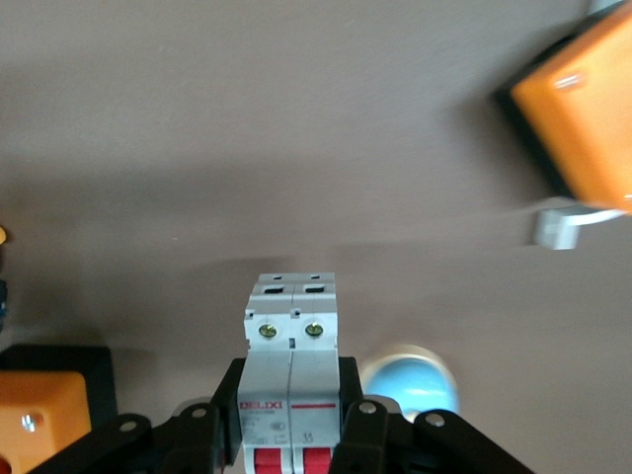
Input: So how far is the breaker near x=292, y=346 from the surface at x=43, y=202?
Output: Just about 19.6 centimeters.
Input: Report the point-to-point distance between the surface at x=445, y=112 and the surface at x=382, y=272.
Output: I'd say 10.4 centimeters.
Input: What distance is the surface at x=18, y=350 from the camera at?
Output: Its depth is about 25.7 centimeters.
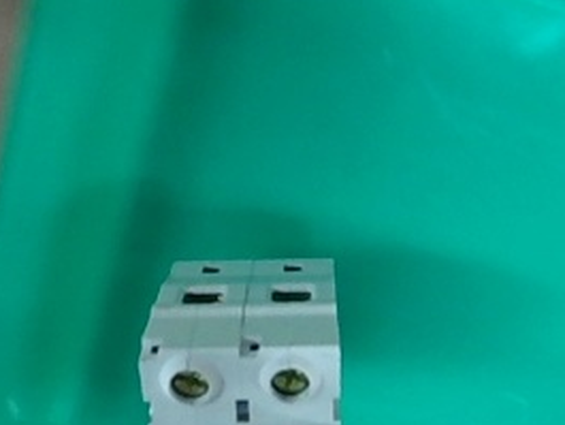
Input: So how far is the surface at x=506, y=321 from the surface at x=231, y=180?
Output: Just about 8.1 centimeters.
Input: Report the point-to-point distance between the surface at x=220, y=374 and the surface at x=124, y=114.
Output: I'd say 7.6 centimeters.
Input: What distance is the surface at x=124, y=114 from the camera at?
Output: Its depth is about 19.5 centimeters.
